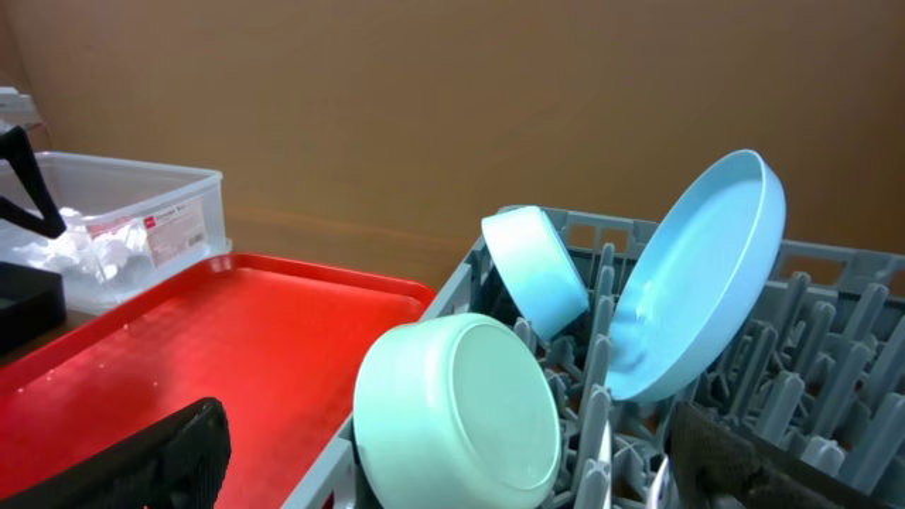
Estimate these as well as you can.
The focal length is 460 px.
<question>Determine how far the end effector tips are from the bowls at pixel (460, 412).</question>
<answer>11.0 centimeters</answer>
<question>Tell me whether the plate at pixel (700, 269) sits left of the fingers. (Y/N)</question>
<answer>N</answer>
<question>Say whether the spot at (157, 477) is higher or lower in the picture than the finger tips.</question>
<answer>lower</answer>
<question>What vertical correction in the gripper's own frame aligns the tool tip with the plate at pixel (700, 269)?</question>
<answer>down by 8.2 centimeters</answer>
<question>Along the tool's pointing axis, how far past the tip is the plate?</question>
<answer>23.7 centimeters</answer>
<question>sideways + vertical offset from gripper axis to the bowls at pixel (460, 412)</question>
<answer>right by 0.5 centimeters; down by 7.5 centimeters</answer>
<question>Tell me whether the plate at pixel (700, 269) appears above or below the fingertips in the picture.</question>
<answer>above</answer>
